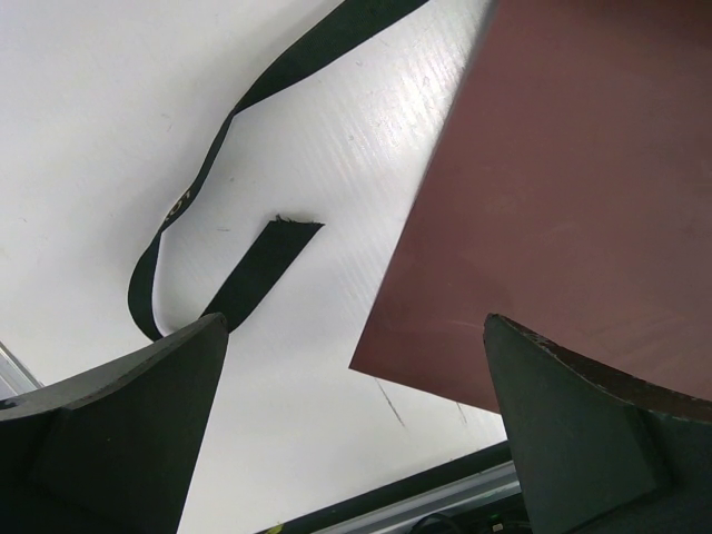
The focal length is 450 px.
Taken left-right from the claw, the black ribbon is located 0.3 in right.
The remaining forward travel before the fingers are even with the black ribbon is 5.8 in.
